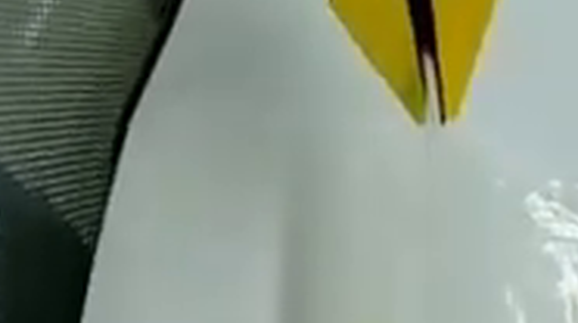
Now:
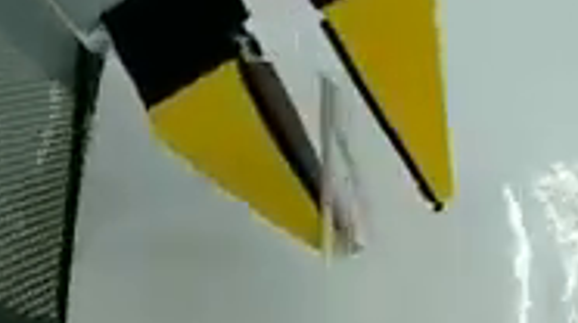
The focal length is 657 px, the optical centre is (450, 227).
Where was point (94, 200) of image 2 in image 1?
[161, 83]
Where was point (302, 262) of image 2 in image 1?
[338, 179]
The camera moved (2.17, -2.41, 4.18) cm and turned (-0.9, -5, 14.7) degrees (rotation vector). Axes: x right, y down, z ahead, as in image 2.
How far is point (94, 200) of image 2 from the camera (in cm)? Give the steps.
Match in image 1: (161, 83)
Lens distortion: too large to triangulate
Depth by eye ≈ 21.7 cm
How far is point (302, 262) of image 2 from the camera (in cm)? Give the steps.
Match in image 1: (338, 179)
Lens distortion: small
Corrected for the turn = (338, 179) rotated by (0.9, 5, -14.7) degrees = (386, 192)
Parallax in x = 386 − 302 = 84 px
Pixels from centre = 386 − 450 = -64 px
Depth = (focal length × move right − pixels from centre × move ahead) / parallax = (657 × 2.17 − (-64) × 4.18) / 84 = (1425.69 − (-267.52)) / 84 = 1693.21 / 84 = 20.2 cm
